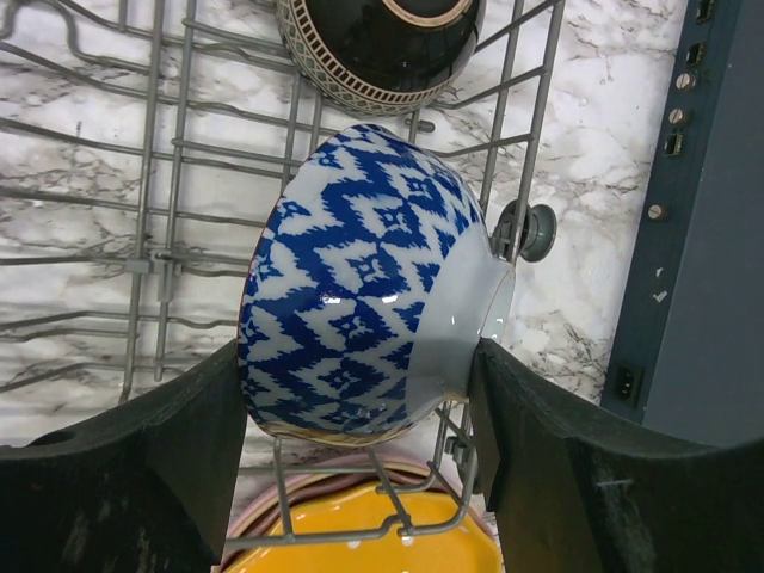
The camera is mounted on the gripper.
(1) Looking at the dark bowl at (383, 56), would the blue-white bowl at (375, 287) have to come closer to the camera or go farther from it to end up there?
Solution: Farther.
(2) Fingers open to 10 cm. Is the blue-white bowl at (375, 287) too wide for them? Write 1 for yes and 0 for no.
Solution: 0
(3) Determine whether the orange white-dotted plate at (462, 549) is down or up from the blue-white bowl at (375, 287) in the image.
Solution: Down.
